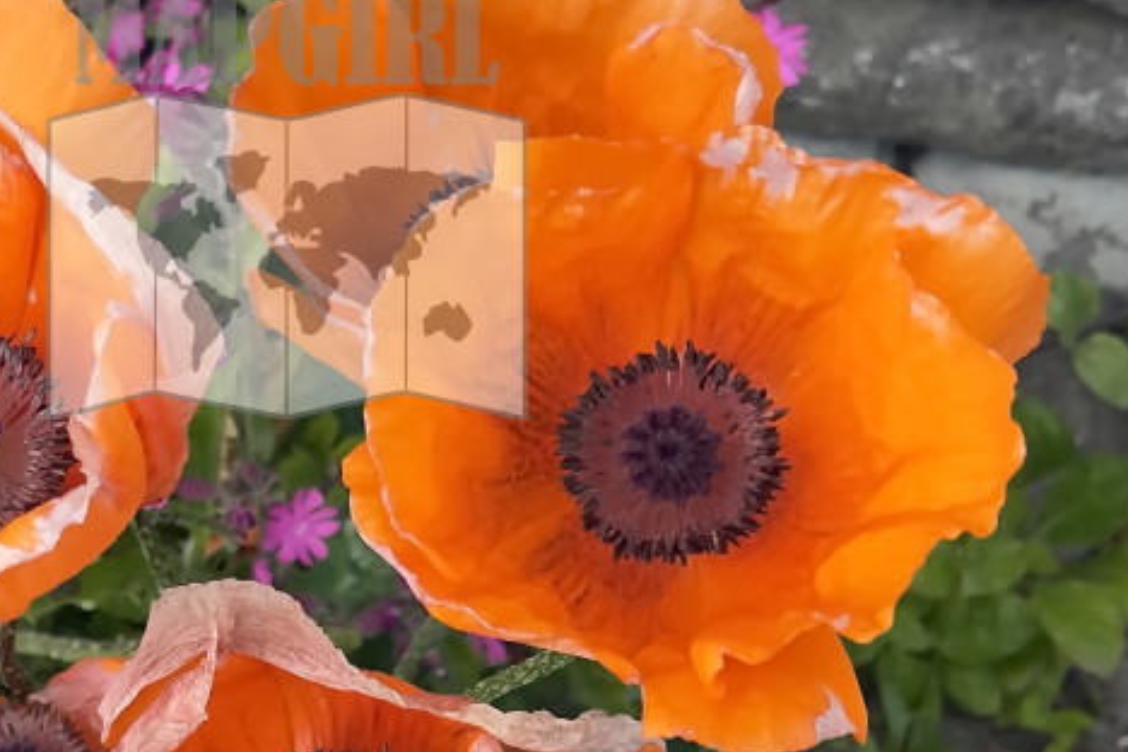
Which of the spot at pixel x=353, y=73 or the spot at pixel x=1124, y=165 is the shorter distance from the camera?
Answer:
the spot at pixel x=353, y=73
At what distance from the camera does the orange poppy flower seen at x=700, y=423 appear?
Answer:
around 0.541 m
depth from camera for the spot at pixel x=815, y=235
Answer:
around 0.503 m
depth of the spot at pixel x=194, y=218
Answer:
around 0.579 m
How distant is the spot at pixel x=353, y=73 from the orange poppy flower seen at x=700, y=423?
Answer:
around 0.094 m
